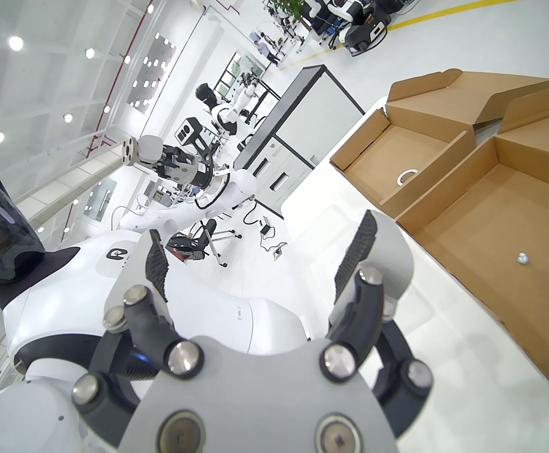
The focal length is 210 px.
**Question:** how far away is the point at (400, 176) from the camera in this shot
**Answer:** ~19.4 in

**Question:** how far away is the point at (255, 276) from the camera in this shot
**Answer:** ~98.8 in

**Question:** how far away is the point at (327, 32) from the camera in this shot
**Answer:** ~117.8 in

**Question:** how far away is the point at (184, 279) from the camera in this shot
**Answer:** ~18.3 in

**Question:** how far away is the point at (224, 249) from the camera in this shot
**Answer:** ~153.5 in

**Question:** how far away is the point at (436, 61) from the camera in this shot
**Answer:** ~60.3 in

